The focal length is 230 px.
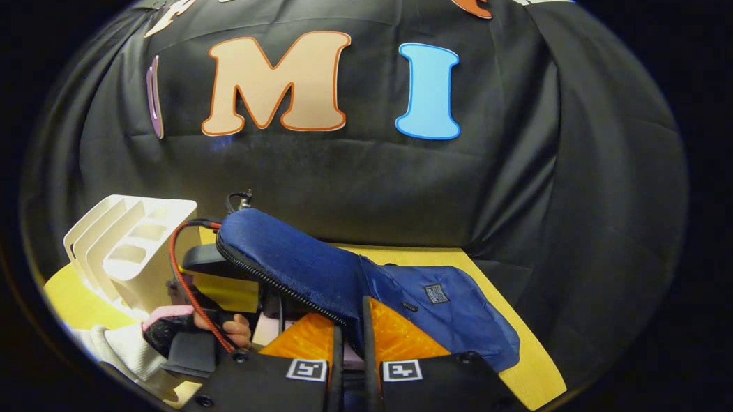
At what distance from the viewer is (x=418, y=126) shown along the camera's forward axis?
526mm

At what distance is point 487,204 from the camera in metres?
0.61

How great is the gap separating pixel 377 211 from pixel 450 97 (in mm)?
409

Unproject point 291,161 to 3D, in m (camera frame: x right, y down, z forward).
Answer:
(-0.192, -0.130, 0.541)

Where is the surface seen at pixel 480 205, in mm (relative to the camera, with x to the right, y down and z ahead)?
(344, -2, 612)

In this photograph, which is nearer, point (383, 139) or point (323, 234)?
point (383, 139)

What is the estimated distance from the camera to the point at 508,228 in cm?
63.8

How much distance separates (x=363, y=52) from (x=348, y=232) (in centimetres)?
55.8

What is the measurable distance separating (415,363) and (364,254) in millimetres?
536

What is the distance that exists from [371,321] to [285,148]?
52.5 cm

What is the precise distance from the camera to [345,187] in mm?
576

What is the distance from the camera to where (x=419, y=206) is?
60.3cm

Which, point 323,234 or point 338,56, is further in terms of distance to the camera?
point 323,234

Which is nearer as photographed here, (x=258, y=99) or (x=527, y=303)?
(x=258, y=99)

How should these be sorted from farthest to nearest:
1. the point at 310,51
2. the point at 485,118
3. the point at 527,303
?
1. the point at 527,303
2. the point at 485,118
3. the point at 310,51

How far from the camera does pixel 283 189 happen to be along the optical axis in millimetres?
568

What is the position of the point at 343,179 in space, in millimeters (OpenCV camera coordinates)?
(-59, -77, 568)

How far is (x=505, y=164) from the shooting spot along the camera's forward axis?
0.57m

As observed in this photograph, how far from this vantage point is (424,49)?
451mm

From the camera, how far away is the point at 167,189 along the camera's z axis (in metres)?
0.52

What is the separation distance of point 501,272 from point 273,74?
99.1 cm

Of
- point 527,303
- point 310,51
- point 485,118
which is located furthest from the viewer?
point 527,303

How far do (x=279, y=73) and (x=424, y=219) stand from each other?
588 millimetres
